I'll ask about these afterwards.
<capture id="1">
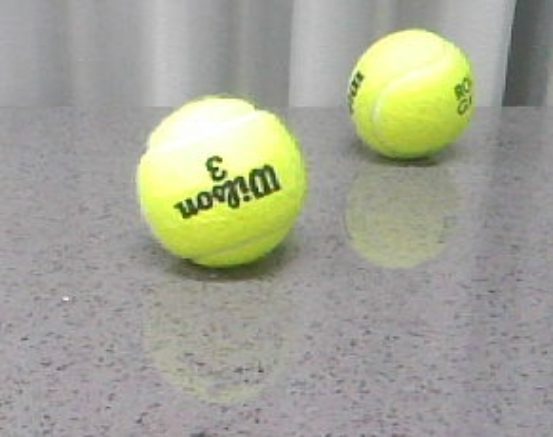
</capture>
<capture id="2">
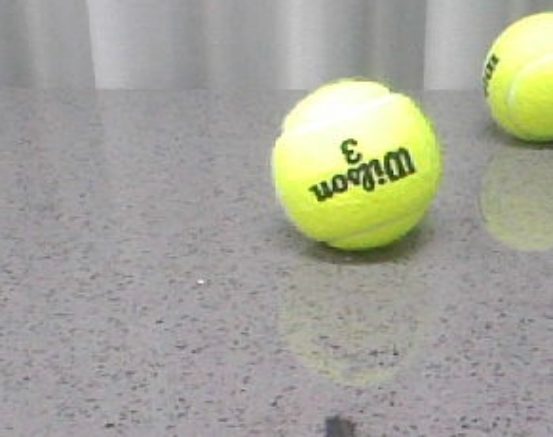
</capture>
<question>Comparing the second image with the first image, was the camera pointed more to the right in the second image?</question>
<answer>no</answer>
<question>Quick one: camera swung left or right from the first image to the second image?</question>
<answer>left</answer>
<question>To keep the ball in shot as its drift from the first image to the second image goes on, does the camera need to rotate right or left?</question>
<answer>right</answer>
